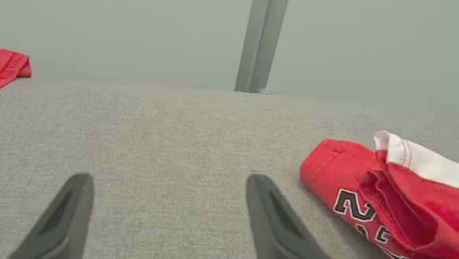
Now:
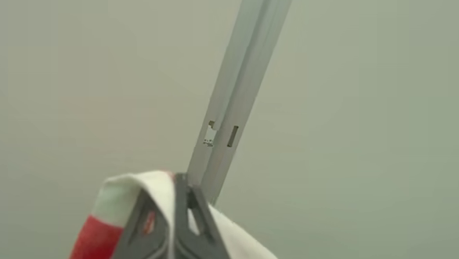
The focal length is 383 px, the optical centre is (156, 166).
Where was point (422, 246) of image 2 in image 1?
out of view
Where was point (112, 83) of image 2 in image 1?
out of view
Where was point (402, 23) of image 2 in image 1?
out of view
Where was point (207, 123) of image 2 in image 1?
out of view
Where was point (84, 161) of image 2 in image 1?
[169, 2]
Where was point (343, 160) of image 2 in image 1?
out of view
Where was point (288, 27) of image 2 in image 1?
out of view
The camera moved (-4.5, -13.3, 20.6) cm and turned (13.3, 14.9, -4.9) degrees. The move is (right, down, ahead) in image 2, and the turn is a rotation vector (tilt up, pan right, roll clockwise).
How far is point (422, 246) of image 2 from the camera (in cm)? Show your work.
Same point in image 1: out of view, so can't triangulate
Depth ≈ 78.4 cm
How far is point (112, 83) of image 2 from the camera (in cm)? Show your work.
Same point in image 1: out of view, so can't triangulate
Depth ≈ 51.4 cm
